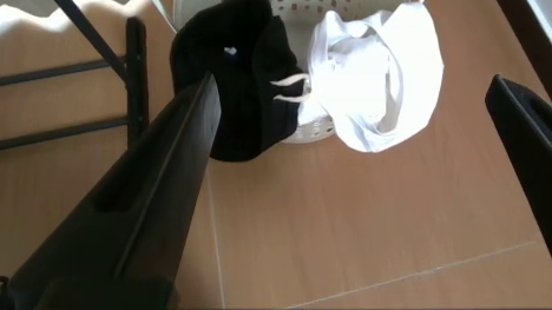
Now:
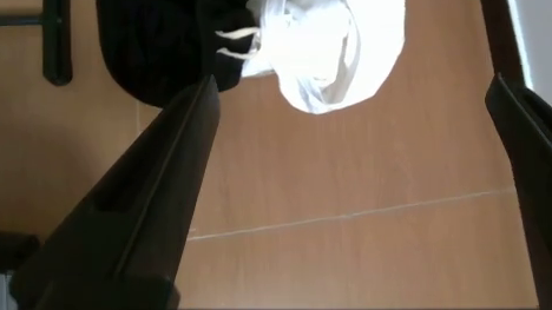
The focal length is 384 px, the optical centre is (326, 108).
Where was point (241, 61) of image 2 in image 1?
[296, 105]
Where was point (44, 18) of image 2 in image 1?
[128, 118]
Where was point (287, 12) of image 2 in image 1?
[330, 58]
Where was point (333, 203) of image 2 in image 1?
[410, 260]
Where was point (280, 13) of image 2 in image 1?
[324, 60]
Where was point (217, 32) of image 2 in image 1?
[271, 82]
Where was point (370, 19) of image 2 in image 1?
[407, 50]
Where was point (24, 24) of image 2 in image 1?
[113, 126]
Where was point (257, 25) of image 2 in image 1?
[306, 72]
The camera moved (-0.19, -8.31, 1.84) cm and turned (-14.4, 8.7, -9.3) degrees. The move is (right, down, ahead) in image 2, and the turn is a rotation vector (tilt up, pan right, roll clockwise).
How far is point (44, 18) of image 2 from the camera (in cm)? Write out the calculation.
Match in image 1: (128, 118)
Lens distortion: too large to triangulate
Estimated depth ≈ 71.5 cm
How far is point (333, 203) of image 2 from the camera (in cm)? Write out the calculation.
Match in image 1: (410, 260)
Lens distortion: small
Without the rotation = (410, 260) rotated by (14.4, -8.7, 9.3) degrees = (331, 161)
Disparity in y = 161 - 203 = -42 px
Pixels from centre = 161 - 108 = 53 px
Depth = (focal length * move down - pixels from centre * move ahead) / disparity = (384 * (-8.31) - 53 * 1.84) / (-42) = (-3191.04 - 97.52) / (-42) = -3288.56 / (-42) = 78.3 cm
